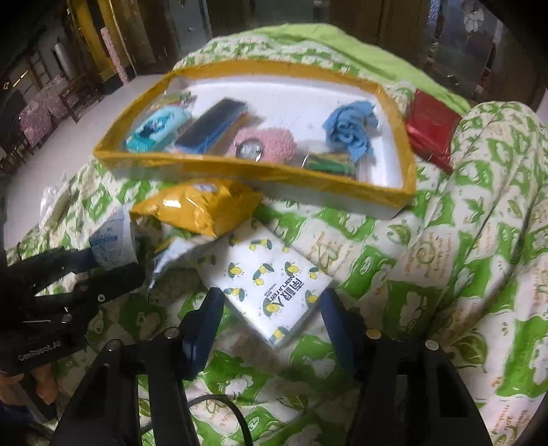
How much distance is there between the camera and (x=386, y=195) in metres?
0.121

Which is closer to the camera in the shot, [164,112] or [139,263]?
[139,263]

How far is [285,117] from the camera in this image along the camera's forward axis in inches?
7.93

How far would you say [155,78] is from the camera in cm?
138.3

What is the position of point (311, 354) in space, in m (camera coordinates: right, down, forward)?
(0.024, 0.069, 0.108)

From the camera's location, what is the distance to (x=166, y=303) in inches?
5.49

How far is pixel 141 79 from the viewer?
144.2 cm

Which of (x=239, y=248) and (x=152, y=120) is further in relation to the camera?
(x=152, y=120)

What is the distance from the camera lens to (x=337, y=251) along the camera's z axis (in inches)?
5.66

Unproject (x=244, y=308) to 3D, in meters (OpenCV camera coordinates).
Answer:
(-0.015, 0.041, 0.114)

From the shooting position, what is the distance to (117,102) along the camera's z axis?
1287mm

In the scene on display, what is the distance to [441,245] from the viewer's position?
0.099m

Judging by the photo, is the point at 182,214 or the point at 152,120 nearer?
the point at 182,214

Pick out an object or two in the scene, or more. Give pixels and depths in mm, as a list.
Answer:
- red foil packet (431,130): 163 mm
- lemon-print tissue pack (274,285): 118 mm

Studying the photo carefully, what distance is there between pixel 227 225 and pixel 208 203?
0.018 metres

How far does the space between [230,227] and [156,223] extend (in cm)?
5.8

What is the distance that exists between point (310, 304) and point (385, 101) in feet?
0.735
